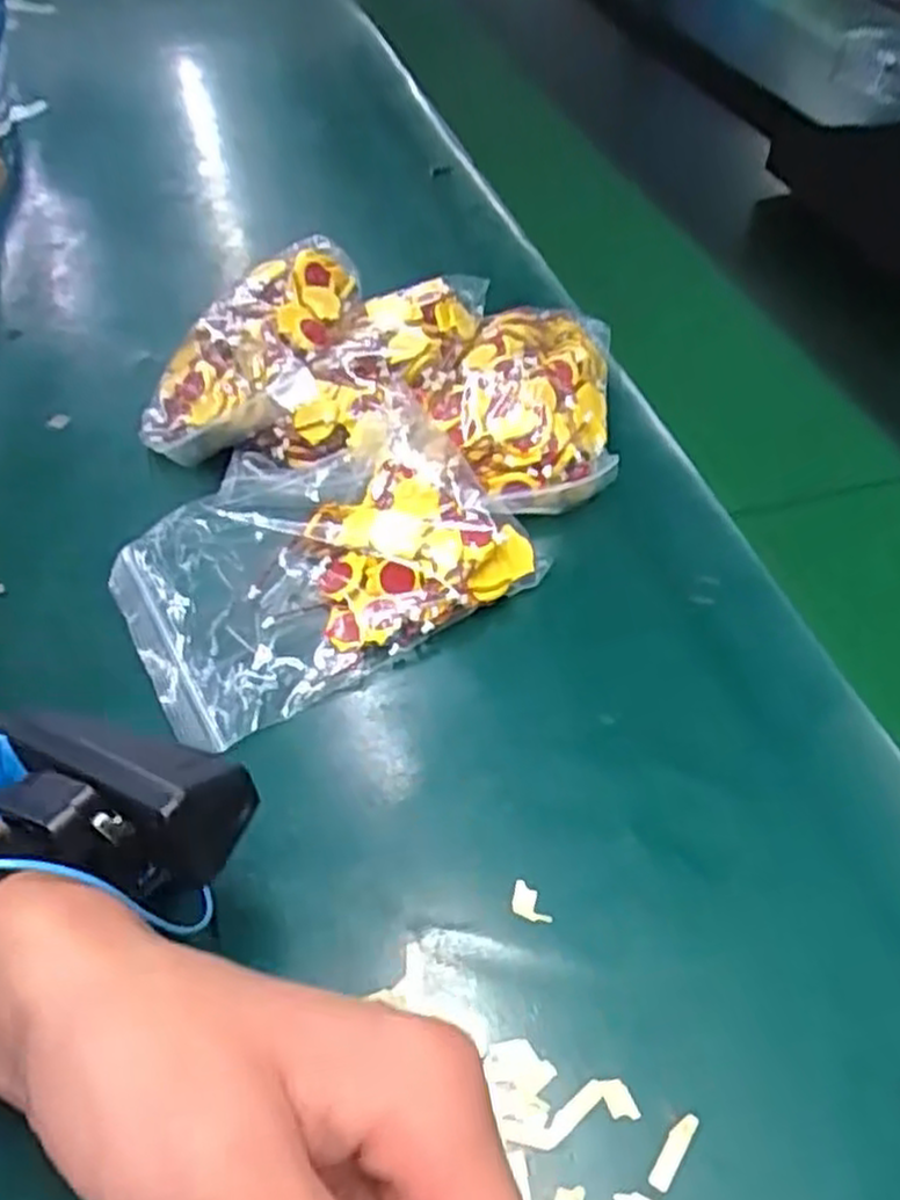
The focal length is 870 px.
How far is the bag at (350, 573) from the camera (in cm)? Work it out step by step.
Endpoints: (140, 659), (469, 471)
True span ≈ 16.6 cm
Apparent span = sqrt((469 - 140)^2 + (659 - 471)^2) = 379 px
Distance from the camera = focal length * true span / apparent span = 870 * 16.6 / 379 = 38.1 cm
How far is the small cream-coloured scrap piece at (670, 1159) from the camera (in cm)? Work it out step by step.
Endpoints: (691, 1113), (655, 1190)
True span ≈ 2.4 cm
Apparent span = sqrt((691 - 655)^2 + (1190 - 1113)^2) = 85 px
Distance from the camera = focal length * true span / apparent span = 870 * 2.4 / 85 = 24.6 cm
